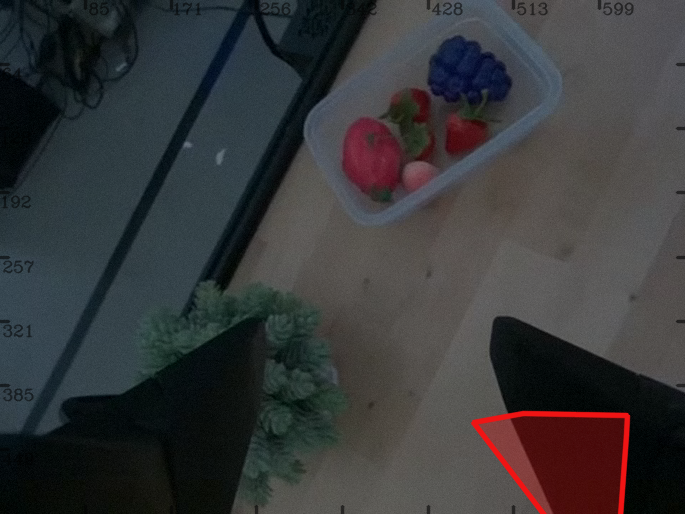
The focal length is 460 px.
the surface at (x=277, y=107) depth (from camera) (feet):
5
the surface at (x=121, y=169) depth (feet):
6
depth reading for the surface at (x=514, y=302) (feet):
1
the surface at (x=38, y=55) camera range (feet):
7
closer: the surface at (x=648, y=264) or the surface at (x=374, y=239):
surface at (x=648, y=264)
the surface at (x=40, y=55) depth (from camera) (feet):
7
